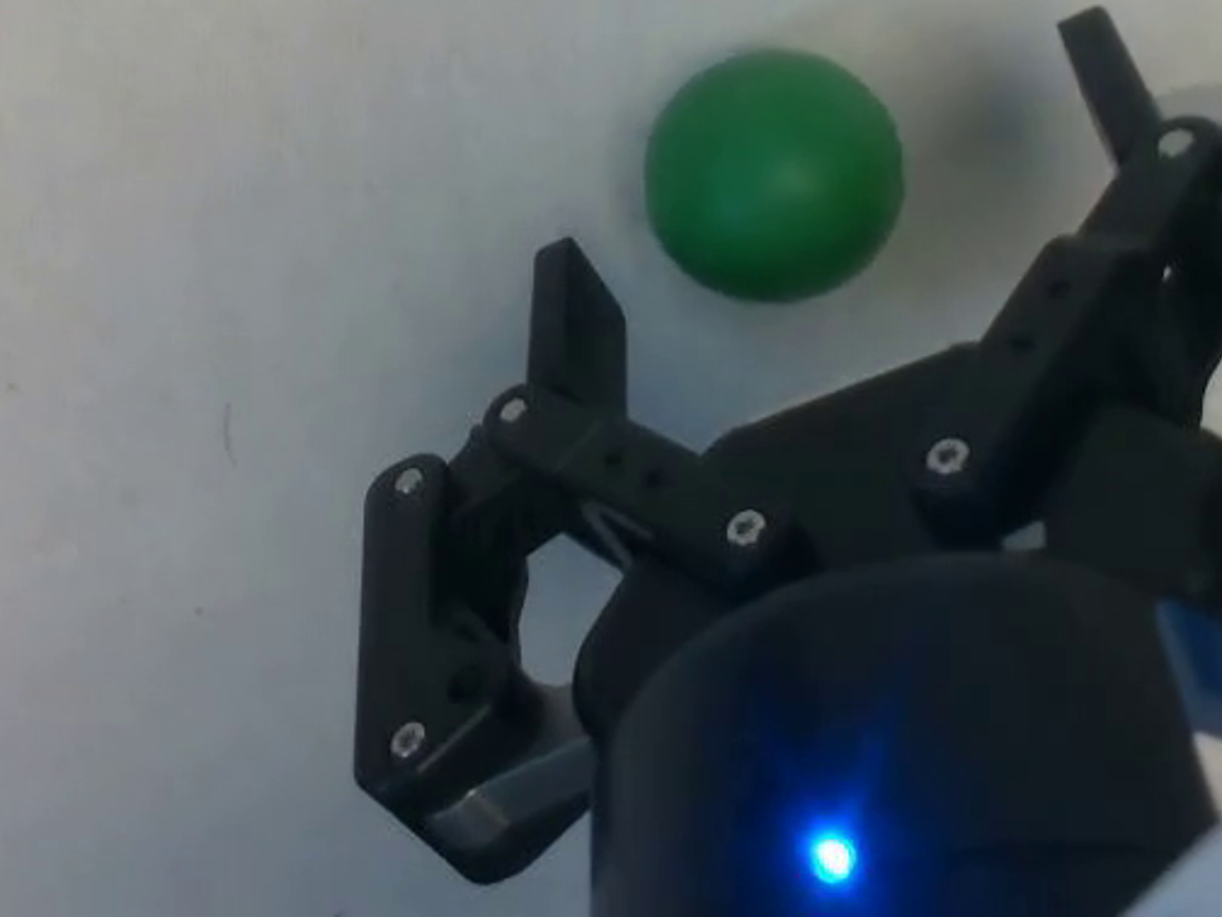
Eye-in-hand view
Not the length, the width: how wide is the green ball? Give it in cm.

It measures about 4.3 centimetres.

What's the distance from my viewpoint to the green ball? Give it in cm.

It's 23.4 centimetres away.

